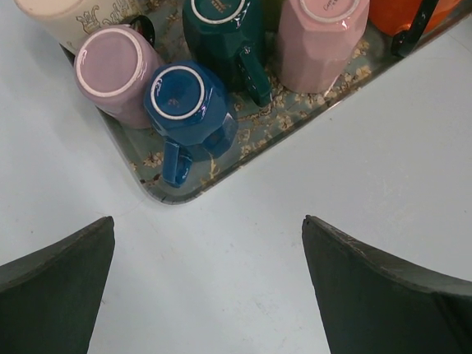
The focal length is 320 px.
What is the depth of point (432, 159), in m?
0.339
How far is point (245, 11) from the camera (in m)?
0.272
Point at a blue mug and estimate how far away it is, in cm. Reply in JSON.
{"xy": [189, 108], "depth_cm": 26.8}
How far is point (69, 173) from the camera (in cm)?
40.8
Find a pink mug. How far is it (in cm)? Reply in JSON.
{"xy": [325, 16], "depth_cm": 25.8}
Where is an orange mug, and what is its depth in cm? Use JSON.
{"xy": [404, 12], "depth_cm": 31.7}
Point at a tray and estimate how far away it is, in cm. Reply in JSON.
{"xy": [266, 126], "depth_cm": 36.8}
